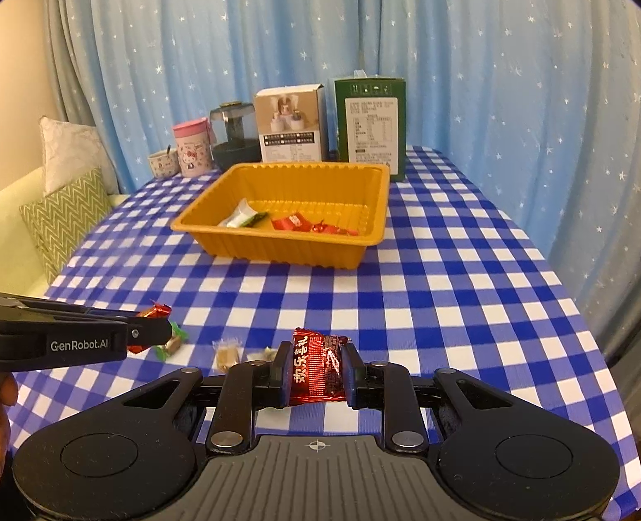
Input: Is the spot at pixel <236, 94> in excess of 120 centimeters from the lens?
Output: No.
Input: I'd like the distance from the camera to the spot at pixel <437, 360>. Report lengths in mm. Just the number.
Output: 261
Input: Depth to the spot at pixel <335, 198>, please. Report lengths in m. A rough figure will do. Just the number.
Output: 0.50
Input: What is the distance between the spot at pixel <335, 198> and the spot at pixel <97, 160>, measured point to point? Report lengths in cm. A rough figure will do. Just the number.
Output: 127
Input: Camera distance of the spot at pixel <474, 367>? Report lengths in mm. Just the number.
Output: 249
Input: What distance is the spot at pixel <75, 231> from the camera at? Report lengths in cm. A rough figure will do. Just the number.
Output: 98
